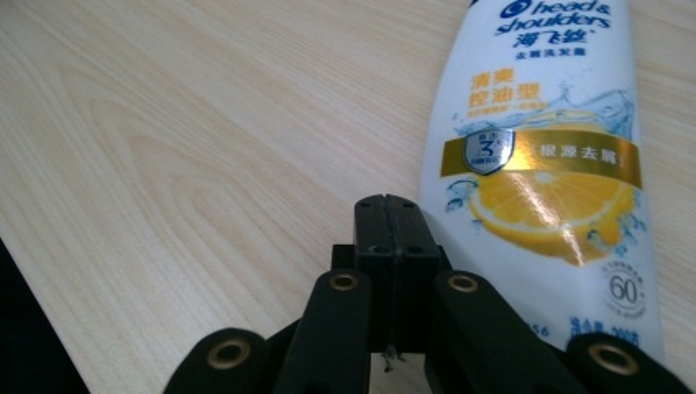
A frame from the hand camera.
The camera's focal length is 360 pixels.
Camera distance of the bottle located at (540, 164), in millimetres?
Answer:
approximately 100mm
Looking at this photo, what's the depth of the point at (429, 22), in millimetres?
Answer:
approximately 172mm
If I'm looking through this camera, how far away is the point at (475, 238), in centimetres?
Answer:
approximately 10.2cm
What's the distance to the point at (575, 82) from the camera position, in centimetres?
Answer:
approximately 10.4cm
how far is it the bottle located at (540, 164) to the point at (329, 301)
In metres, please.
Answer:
approximately 0.073m
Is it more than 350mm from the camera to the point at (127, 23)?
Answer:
nope
